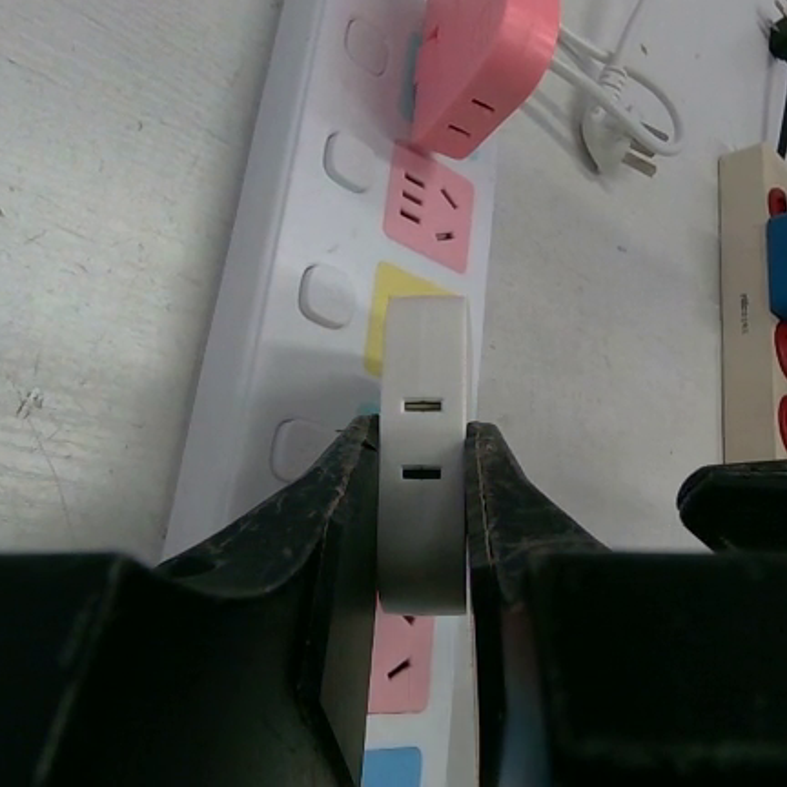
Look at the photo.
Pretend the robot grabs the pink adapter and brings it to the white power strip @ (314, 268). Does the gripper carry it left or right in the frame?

Left

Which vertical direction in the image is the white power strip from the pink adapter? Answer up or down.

Down

